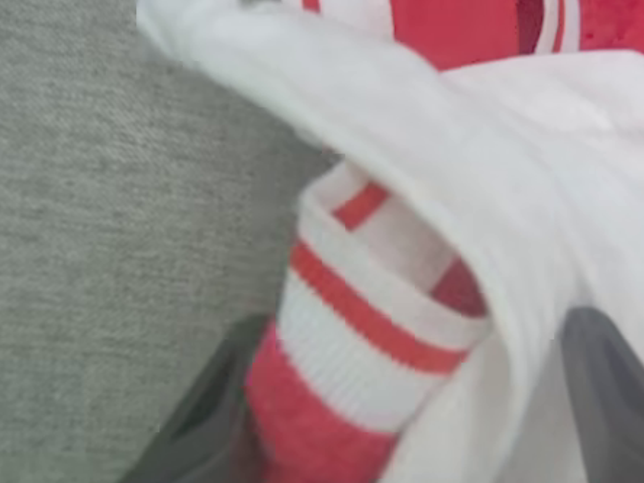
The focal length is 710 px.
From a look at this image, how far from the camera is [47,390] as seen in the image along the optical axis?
0.446 feet

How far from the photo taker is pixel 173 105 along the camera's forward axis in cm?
14.8

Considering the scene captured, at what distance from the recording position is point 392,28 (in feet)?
0.510

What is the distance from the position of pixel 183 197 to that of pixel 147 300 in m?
0.021

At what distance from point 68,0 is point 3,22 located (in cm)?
1.2

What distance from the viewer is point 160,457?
0.270 ft

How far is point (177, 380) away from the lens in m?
0.139

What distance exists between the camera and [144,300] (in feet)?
0.462

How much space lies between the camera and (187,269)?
0.469ft

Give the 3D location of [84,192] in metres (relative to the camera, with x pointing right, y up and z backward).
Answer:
(-0.043, 0.009, -0.143)

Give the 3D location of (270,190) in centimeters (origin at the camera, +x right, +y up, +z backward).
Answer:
(-1.0, 1.0, -14.8)

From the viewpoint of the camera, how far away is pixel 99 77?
147mm

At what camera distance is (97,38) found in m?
0.149

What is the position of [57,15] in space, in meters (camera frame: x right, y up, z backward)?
(-0.049, 0.043, -0.149)
